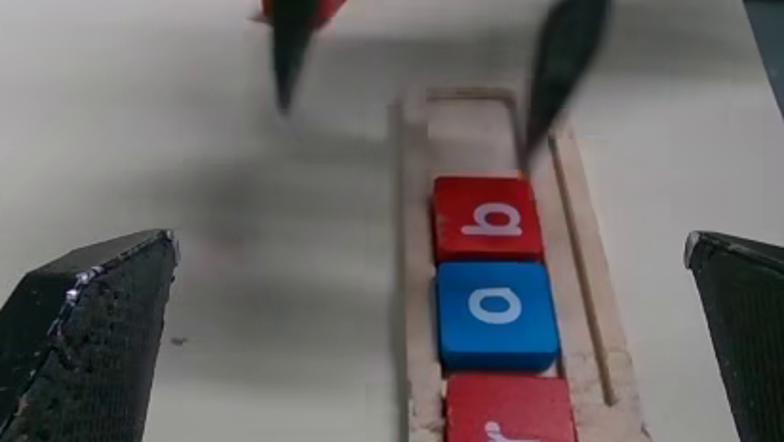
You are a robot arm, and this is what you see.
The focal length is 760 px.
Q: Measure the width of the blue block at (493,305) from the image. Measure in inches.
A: 1.2
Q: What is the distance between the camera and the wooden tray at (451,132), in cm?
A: 26.8
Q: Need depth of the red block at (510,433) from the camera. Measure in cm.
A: 18.0
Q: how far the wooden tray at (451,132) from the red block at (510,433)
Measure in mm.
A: 119
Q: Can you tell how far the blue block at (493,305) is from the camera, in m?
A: 0.206
